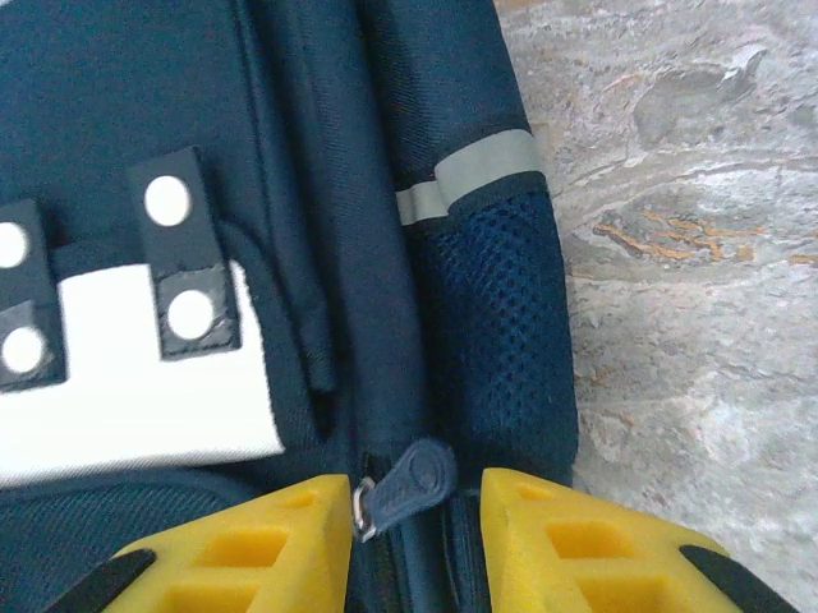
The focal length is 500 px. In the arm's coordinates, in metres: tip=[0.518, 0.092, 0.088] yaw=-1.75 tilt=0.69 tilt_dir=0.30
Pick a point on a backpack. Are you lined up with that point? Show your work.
Backpack: at (283, 261)
Where the gripper would land, going straight down: (438, 482)
Gap right in the picture ≈ -0.045 m
Gap up in the picture ≈ 0.053 m
Picture right, in the arm's axes = (cos(yaw), sin(yaw)) = (cos(-1.75), sin(-1.75)) = (-0.178, -0.984)
Picture up, in the arm's axes = (-sin(yaw), cos(yaw)) = (0.984, -0.178)
Move = gap right × picture right + gap up × picture up = -0.045 × (-0.178, -0.984) + 0.053 × (0.984, -0.178) = (0.060, 0.035) m
New position = tip + move = (0.518, 0.092) + (0.060, 0.035) = (0.578, 0.127) m
Length of the move = √(0.060² + 0.035²) = 0.069 m
Lined up (within 0.02 m)? 0.069 ≥ 0.02, so no
